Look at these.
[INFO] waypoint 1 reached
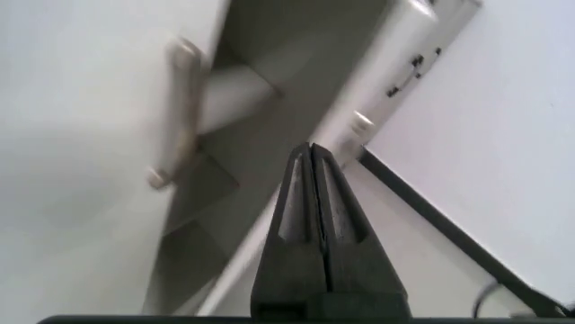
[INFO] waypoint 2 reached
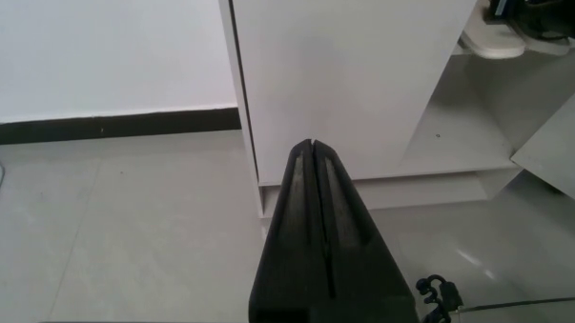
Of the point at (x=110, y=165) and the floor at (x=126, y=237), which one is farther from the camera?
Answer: point at (x=110, y=165)
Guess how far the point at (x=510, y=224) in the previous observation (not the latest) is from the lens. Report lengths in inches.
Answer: 31.3
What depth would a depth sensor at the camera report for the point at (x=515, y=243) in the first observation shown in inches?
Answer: 31.5
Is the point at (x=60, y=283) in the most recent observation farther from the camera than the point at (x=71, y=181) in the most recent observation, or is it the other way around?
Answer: point at (x=71, y=181) in the most recent observation
